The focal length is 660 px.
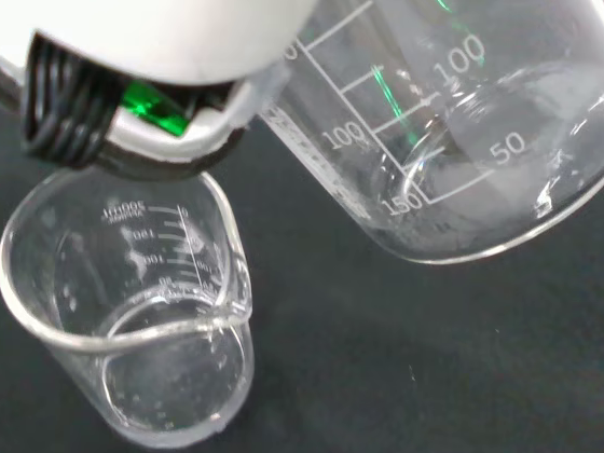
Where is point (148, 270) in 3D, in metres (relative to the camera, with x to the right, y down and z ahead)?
(-0.065, 0.019, 0.278)

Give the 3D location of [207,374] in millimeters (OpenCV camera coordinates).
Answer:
(-39, 62, 273)

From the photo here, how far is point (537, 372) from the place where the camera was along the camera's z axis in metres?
0.273

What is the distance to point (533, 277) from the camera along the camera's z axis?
0.979 feet

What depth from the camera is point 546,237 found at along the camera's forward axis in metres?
0.310

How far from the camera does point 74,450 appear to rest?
25.8 centimetres

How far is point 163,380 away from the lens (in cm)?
27.1

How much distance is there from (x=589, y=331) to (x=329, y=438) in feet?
0.396

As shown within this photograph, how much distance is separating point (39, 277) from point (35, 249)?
0.010 meters

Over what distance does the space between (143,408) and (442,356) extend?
12.5 cm

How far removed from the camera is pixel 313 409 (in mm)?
266

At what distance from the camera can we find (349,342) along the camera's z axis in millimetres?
282

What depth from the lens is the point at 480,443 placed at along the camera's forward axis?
25.7cm

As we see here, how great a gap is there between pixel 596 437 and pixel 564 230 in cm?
9.7
